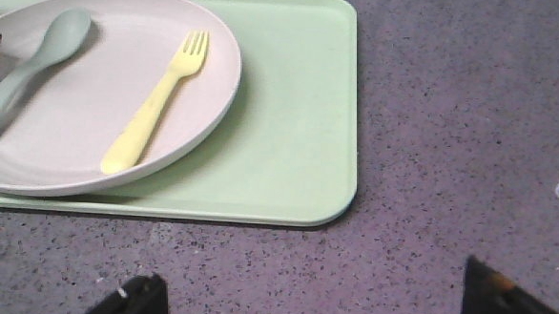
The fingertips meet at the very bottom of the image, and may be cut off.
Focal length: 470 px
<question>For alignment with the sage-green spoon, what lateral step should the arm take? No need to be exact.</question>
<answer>21 cm to the left, approximately.</answer>
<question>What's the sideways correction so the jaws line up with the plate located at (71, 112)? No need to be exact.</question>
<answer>About 18 cm to the left, I think.</answer>
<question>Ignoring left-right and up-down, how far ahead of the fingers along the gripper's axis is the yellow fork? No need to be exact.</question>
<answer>The yellow fork: 21 cm.</answer>
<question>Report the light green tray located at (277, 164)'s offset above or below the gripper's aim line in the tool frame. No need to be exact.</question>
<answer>The gripper's vertical error to the light green tray located at (277, 164), expressed in its own frame, is 4 cm down.</answer>
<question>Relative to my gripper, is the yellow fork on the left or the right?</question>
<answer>Left, no doubt.</answer>
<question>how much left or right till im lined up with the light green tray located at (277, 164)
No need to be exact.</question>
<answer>For the light green tray: 2 cm to the left.</answer>
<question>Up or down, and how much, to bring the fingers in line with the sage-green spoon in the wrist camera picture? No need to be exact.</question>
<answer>Roughly 4 cm up.</answer>
